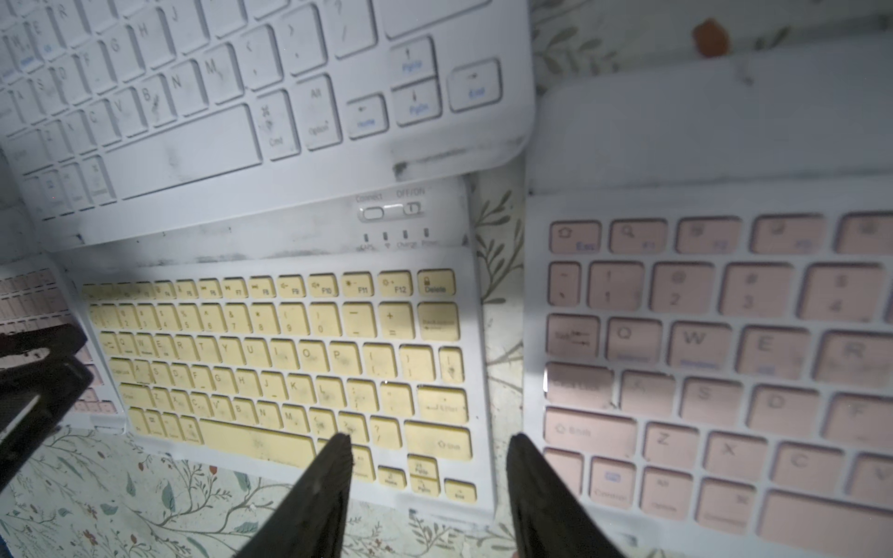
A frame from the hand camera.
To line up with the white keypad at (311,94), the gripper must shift left.
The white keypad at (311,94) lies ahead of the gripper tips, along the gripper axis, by 49 mm.
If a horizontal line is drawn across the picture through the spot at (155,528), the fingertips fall above it.
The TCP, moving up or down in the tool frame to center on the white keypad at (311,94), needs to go 91 mm up.
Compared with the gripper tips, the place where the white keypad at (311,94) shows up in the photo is higher.
